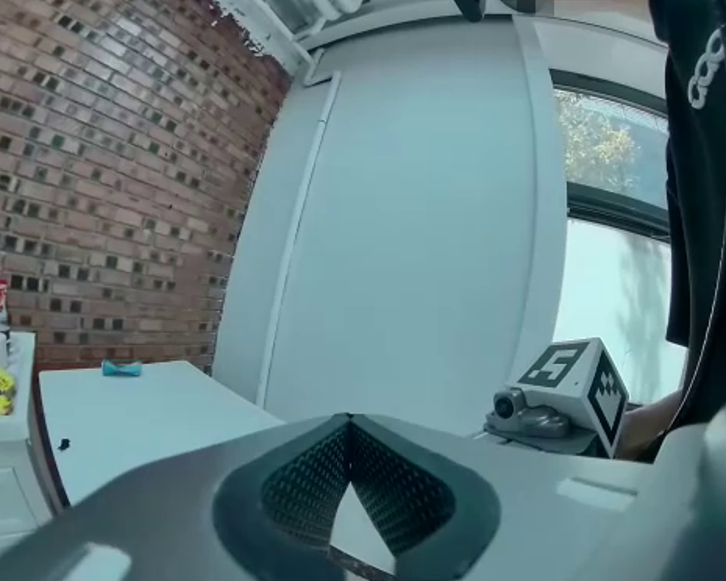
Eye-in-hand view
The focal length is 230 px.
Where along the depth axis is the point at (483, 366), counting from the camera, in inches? Approx. 25.8 in.
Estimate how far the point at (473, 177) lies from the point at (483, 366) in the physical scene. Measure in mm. Approx. 620 mm.
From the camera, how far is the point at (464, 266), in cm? Approx. 71.7 cm.
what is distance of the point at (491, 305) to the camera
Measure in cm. Approx. 67.2 cm.
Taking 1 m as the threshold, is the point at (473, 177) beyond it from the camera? Nope.
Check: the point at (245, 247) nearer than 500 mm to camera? Nope.
